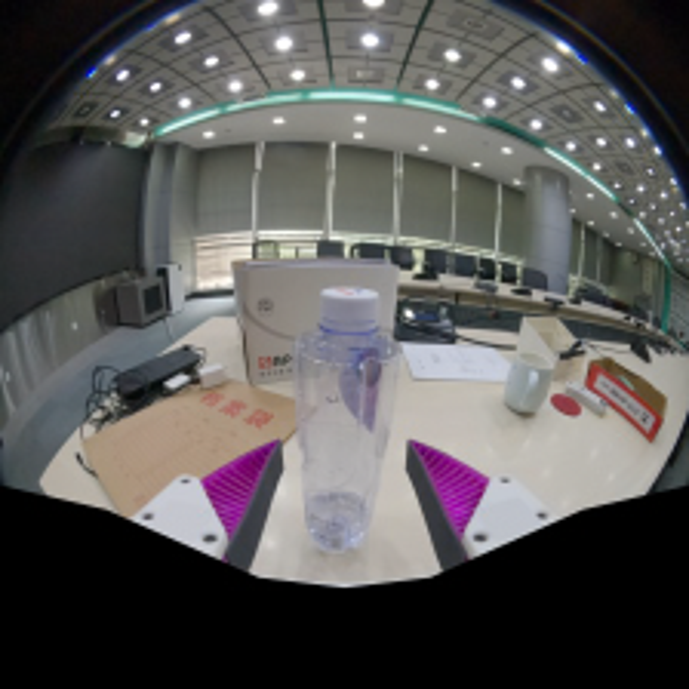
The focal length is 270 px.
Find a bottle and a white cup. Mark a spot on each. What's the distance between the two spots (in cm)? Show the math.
Bottle: at (346, 373), depth ≈ 13.3 cm
White cup: at (530, 376), depth ≈ 38.1 cm
Difference in the image plane ≈ 32.1 cm
Depth difference = 38.1 − 13.3 = 24.8 cm
Straight-line distance = √(difference in the image plane² + depth difference²) = √(32.1² + 24.8²) = 40.6 cm
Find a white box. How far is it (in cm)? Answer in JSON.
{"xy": [278, 302], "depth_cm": 45.0}
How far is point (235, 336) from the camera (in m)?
0.708
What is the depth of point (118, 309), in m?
2.718
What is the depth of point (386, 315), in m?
0.562
